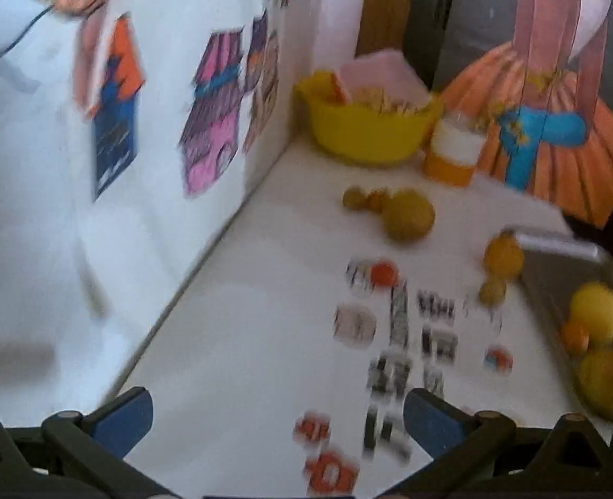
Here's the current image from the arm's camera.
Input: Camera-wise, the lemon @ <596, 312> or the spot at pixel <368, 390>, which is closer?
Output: spot at pixel <368, 390>
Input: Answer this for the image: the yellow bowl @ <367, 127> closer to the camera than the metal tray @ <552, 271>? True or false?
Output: false
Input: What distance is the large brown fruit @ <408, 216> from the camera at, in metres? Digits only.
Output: 0.383
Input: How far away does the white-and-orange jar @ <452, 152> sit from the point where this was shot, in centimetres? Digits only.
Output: 53.5
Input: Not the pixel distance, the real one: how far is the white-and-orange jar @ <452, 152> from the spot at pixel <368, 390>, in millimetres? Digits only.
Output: 411
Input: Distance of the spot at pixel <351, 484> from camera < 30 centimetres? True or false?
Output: true
